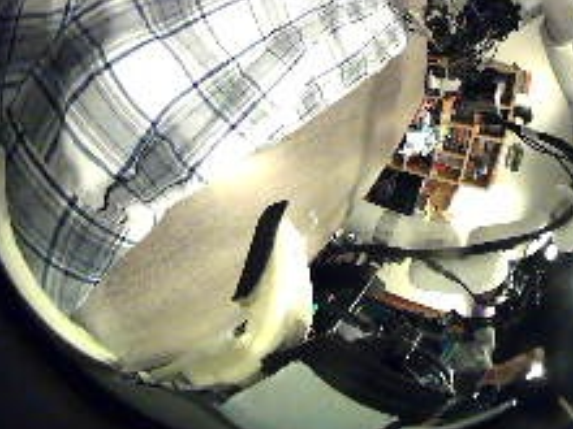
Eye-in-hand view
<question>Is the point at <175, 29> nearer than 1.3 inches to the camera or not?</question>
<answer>No</answer>
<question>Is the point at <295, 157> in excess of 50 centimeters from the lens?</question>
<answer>No</answer>
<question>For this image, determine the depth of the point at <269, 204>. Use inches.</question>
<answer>About 8.8 inches.</answer>
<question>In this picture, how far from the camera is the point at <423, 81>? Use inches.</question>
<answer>Maybe 20.8 inches.</answer>
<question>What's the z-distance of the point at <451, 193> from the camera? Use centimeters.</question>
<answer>It's 218.6 centimeters away.</answer>
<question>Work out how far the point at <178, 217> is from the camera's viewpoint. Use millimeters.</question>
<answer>159 millimeters.</answer>
